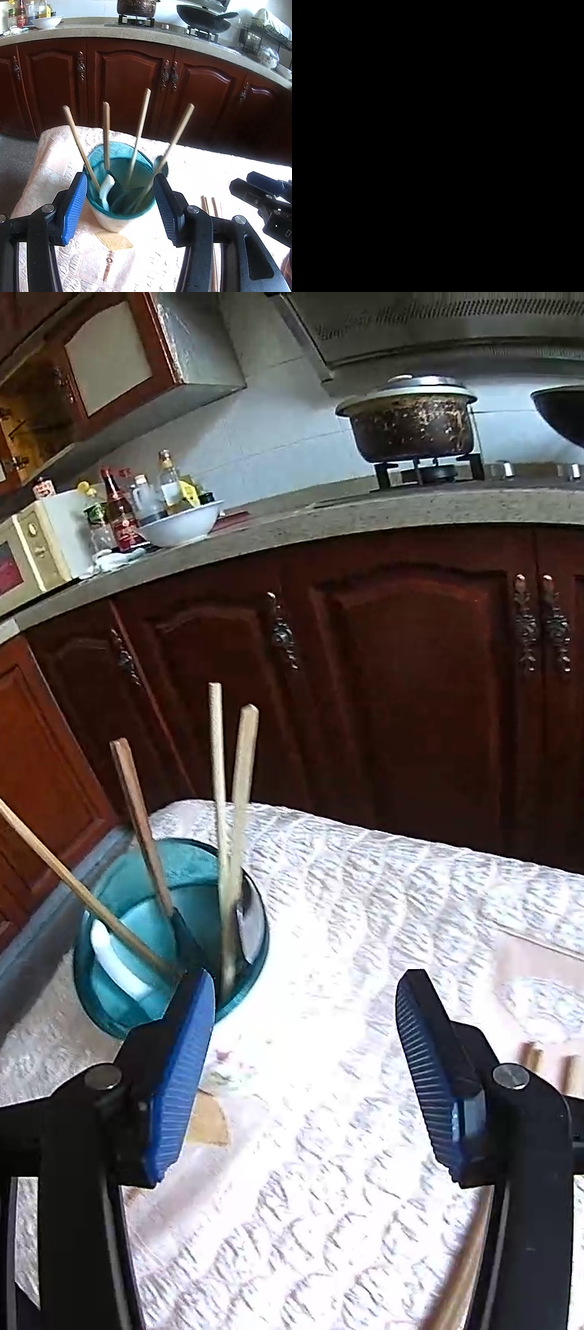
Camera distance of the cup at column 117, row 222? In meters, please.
About 0.229 m from the camera.
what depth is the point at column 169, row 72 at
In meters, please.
Its depth is about 0.729 m.
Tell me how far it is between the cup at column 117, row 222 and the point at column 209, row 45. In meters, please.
Looks like 0.750 m.
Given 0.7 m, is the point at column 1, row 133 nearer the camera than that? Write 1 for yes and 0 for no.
0
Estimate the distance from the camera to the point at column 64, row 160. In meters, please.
The point at column 64, row 160 sits about 0.361 m away.
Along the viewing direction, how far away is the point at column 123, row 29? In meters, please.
Estimated at 0.575 m.
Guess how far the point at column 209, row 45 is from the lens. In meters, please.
About 0.611 m.
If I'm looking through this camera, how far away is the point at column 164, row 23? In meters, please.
The camera is 0.994 m from the point at column 164, row 23.
